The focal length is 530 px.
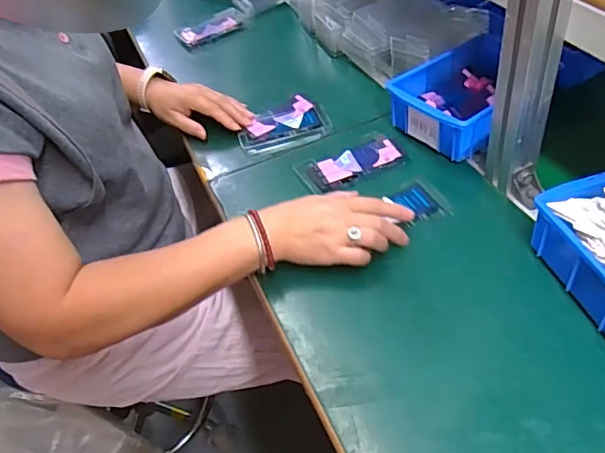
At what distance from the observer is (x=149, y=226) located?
694mm

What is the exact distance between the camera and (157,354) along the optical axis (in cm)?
72.6

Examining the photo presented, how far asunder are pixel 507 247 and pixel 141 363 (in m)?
0.497

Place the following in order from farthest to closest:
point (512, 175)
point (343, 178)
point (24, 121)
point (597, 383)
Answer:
point (343, 178) > point (512, 175) > point (24, 121) > point (597, 383)

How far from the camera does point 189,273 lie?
0.521 meters

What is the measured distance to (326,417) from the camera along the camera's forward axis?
444 mm

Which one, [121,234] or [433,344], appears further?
[121,234]

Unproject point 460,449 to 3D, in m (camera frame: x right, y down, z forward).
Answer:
(0.125, 0.177, 0.411)

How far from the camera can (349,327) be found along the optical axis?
509 mm

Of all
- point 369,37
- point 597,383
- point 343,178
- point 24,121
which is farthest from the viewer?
point 369,37

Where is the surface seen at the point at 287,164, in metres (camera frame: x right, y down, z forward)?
(-0.019, -0.080, 0.678)

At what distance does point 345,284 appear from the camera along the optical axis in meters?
0.546

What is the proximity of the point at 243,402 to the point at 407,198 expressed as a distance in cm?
76.0

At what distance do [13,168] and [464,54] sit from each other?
556 mm

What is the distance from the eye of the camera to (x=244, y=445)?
1.185m

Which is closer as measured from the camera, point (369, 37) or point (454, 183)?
point (454, 183)

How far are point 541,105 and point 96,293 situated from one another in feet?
1.538

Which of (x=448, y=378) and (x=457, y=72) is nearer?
(x=448, y=378)

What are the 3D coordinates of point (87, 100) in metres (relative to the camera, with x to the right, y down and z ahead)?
(-0.224, -0.132, 0.567)

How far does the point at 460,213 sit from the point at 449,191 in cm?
3.9

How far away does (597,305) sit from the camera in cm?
45.1

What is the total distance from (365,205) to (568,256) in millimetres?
200

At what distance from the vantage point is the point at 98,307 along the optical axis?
19.07 inches
